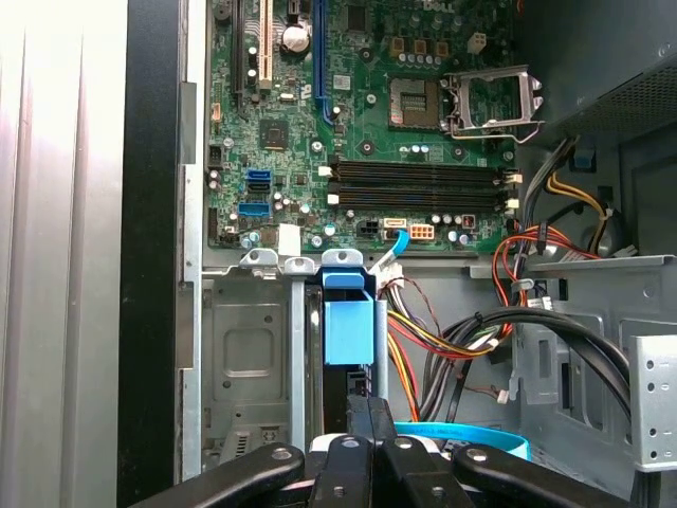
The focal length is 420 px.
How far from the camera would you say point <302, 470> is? around 4.1in
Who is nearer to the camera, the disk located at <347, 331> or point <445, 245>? the disk located at <347, 331>
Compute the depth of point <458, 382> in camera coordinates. around 13.3in
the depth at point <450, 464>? around 4.1in
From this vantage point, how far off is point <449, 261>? around 13.5in
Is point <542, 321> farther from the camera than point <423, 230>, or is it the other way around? point <423, 230>
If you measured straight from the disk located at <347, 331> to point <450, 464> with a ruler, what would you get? around 3.0in
